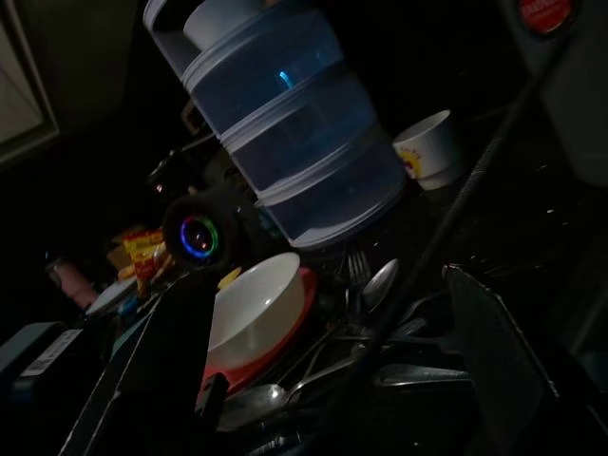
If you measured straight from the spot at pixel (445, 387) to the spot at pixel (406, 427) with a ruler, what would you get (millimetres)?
34 mm
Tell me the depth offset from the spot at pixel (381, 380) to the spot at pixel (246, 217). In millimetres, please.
388 mm
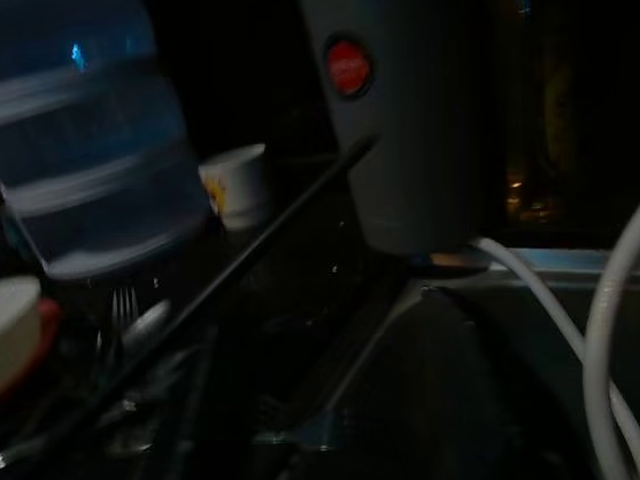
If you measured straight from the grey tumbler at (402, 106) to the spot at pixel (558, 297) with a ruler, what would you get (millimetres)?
182 mm
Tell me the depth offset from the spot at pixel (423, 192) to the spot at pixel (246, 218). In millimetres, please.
186 mm
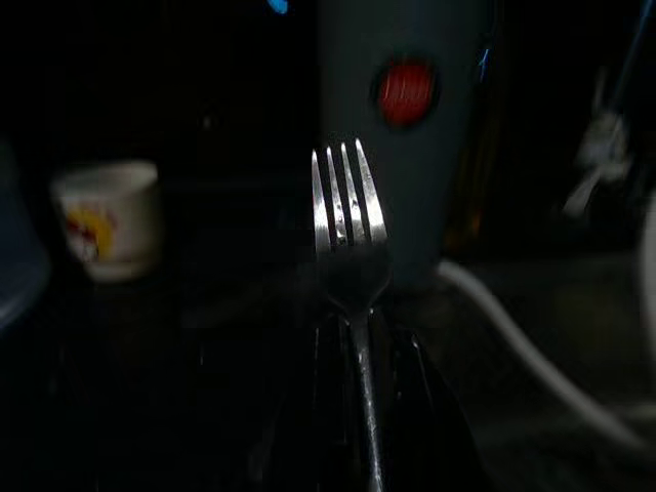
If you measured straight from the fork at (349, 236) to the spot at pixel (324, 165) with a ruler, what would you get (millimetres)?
29 mm
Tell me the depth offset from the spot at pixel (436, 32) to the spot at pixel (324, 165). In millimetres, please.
-124 mm
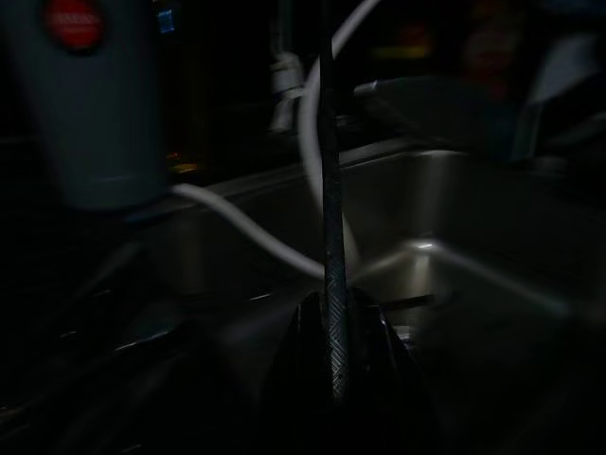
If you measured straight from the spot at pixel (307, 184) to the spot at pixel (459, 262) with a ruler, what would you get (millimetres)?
289 mm
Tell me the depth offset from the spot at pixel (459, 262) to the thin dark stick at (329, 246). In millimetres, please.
-517 mm
